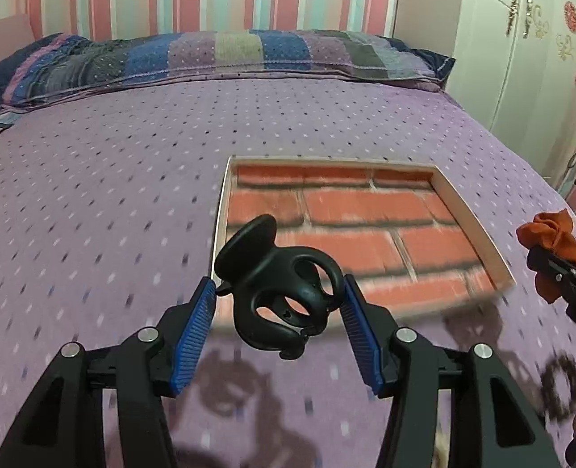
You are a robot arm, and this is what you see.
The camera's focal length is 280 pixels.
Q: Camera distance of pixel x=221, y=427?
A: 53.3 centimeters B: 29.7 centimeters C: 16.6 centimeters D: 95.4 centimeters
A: C: 16.6 centimeters
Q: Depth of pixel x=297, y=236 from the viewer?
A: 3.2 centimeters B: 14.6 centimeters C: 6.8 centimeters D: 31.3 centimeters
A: D: 31.3 centimeters
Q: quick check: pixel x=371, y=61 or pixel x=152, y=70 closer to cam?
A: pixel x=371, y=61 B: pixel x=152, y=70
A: B: pixel x=152, y=70
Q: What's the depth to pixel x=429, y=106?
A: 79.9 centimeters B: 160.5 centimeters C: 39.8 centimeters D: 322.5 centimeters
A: A: 79.9 centimeters
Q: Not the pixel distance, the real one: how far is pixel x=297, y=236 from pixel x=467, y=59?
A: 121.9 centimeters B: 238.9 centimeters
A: A: 121.9 centimeters
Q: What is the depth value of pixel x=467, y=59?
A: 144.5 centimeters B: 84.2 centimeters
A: B: 84.2 centimeters
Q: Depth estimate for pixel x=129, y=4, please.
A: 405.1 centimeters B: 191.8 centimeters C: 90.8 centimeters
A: C: 90.8 centimeters
